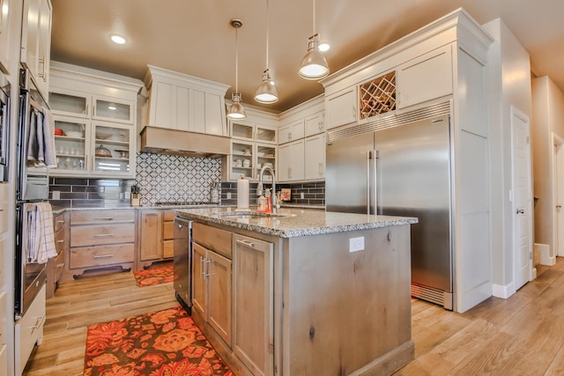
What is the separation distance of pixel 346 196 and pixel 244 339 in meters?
2.27

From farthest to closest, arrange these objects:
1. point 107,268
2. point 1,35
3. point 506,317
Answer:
1. point 107,268
2. point 506,317
3. point 1,35

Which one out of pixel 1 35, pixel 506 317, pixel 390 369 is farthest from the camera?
pixel 506 317

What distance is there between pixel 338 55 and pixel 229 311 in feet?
10.7

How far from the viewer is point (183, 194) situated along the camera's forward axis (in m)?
4.69

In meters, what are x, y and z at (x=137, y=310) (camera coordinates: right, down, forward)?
(-1.29, 1.10, 2.53)

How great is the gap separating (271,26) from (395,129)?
1.68 m

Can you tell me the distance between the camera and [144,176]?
4.34m

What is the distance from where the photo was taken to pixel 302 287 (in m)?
1.28

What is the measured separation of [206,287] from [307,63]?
5.47 ft

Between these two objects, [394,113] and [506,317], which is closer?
[506,317]

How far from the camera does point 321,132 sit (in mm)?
4496

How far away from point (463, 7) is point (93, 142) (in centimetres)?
447

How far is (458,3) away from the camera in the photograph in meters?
2.62

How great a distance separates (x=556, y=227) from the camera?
4.61m

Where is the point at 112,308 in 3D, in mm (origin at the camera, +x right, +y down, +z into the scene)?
(-1542, 1098, 2566)

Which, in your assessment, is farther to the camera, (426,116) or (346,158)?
(346,158)

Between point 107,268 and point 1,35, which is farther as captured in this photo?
point 107,268

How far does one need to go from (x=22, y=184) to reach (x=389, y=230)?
203 centimetres

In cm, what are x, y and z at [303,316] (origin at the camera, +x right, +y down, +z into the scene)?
(10, 58, 128)

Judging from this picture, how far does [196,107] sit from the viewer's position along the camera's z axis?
14.2 ft

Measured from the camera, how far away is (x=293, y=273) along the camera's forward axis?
126 cm

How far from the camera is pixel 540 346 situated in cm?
192
